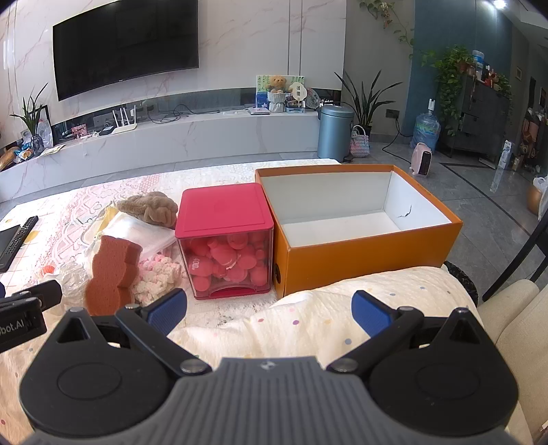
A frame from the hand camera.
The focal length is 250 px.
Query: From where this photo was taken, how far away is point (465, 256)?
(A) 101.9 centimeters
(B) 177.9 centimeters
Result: (A)
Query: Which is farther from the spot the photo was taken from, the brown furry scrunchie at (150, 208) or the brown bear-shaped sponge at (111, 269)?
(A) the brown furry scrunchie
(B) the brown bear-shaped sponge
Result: (A)
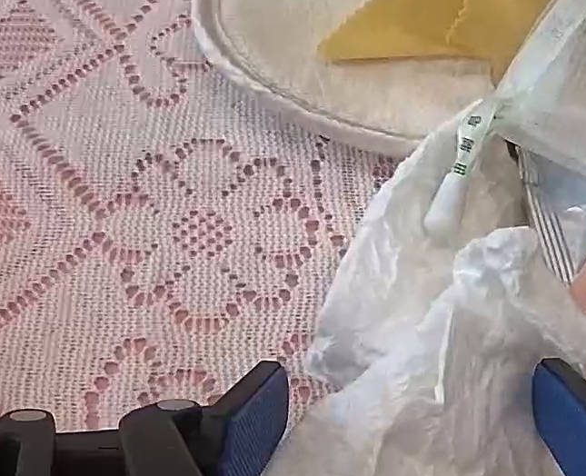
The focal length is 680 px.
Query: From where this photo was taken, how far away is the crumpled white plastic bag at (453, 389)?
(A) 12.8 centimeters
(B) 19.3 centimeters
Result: (A)
